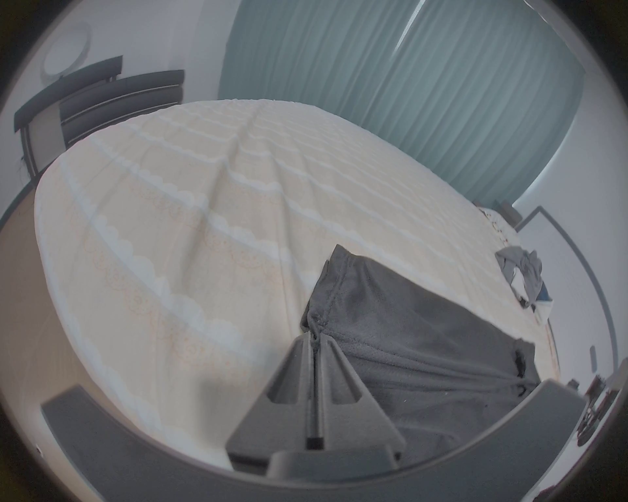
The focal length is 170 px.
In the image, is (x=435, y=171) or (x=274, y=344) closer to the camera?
(x=274, y=344)

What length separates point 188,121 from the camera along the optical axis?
261 mm

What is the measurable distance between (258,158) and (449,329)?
0.34 meters

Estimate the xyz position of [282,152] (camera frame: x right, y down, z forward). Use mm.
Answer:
(-53, -176, 273)

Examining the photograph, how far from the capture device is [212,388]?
71mm

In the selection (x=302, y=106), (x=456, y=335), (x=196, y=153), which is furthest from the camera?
(x=302, y=106)

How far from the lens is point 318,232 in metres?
0.18

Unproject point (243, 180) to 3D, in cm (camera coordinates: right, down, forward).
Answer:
(-8.5, -8.7, 19.0)

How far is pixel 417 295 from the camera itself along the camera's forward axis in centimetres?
16.1

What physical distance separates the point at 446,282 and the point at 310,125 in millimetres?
571

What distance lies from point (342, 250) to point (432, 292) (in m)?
0.12

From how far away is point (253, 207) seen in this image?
0.552 ft

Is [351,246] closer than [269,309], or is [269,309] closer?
[269,309]

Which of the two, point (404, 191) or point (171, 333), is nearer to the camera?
point (171, 333)

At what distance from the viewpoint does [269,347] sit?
9.8cm

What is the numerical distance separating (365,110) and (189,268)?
1642mm

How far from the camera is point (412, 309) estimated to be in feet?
0.49

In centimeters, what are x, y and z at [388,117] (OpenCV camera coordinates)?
(62.1, -109.1, 108.9)

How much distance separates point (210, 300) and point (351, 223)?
0.577 ft

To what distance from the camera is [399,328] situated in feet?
0.43

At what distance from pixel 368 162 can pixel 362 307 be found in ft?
1.35

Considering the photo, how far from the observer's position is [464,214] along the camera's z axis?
1.829 feet

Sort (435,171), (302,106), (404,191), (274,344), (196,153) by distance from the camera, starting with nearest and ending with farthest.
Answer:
(274,344) → (196,153) → (404,191) → (302,106) → (435,171)
